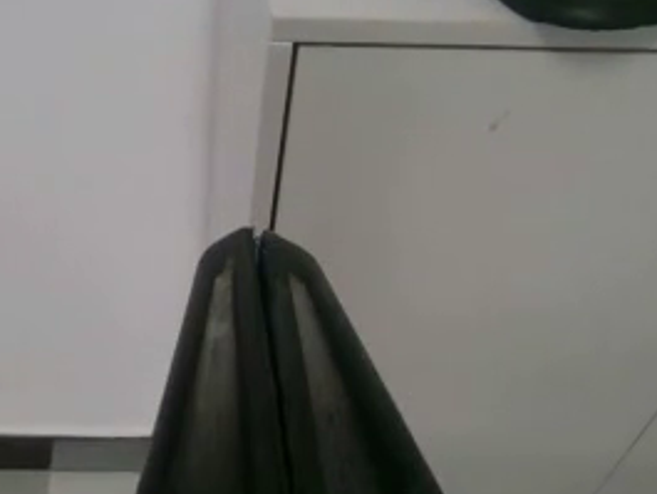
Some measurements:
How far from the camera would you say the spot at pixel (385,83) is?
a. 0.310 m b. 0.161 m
a
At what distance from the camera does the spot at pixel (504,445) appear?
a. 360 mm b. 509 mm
b
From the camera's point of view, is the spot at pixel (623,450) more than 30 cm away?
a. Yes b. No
a
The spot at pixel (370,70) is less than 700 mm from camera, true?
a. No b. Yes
b
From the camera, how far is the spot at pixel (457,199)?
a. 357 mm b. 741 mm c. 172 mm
a
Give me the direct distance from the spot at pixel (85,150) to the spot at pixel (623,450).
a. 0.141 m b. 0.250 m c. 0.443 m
c
